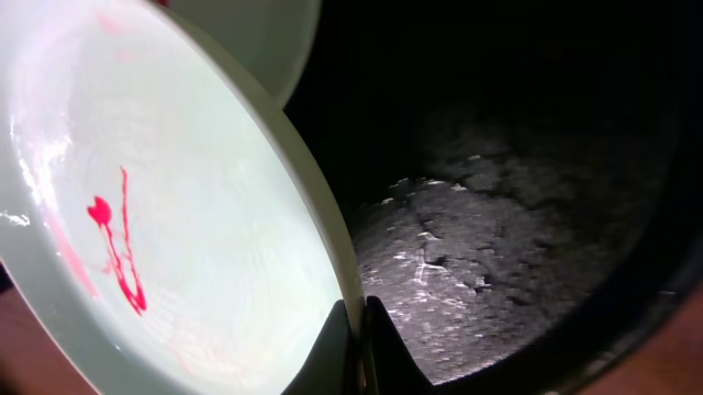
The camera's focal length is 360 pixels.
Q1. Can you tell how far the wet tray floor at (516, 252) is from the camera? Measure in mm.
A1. About 150 millimetres.

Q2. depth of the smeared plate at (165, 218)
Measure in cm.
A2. About 12.7 centimetres.

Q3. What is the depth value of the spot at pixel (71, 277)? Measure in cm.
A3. About 16.1 centimetres.

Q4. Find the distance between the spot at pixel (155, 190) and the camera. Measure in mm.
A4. About 124 millimetres.

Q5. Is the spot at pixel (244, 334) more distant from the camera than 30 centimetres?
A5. No.

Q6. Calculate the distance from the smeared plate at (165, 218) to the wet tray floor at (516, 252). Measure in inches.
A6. About 5.5 inches.

